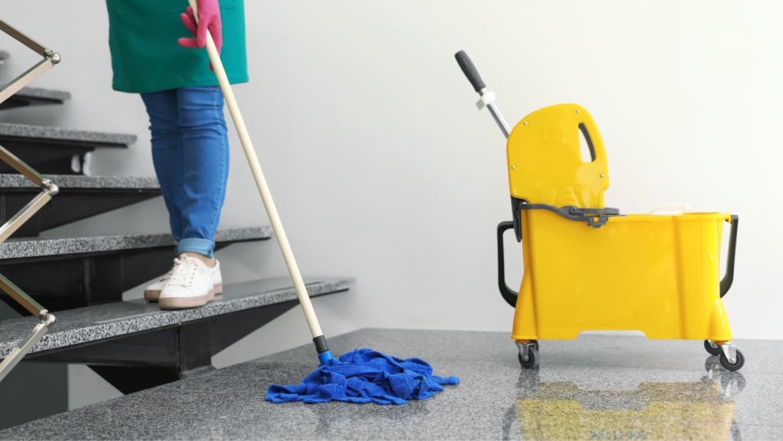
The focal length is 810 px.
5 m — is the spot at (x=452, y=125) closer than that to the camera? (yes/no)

yes

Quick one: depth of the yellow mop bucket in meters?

1.97 m

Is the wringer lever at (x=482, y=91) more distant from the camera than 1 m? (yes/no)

yes

